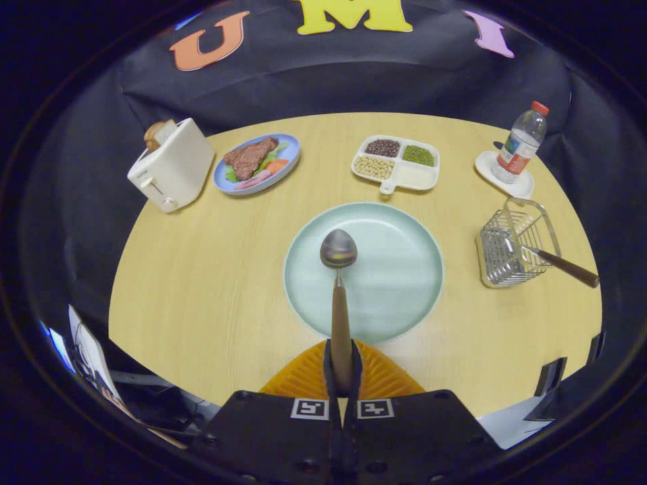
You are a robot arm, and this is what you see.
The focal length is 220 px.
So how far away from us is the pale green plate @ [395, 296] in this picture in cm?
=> Roughly 25.0 centimetres
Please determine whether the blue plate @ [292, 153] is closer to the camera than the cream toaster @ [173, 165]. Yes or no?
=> No
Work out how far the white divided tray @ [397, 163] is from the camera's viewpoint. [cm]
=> Roughly 35.7 centimetres
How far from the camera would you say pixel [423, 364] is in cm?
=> Roughly 19.7 centimetres
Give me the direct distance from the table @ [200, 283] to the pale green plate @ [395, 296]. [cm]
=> Roughly 30.4 centimetres
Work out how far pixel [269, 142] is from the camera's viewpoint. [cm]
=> Roughly 43.7 centimetres
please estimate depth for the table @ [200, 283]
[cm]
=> Roughly 31.6 centimetres
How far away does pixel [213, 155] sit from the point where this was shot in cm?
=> Roughly 47.9 centimetres
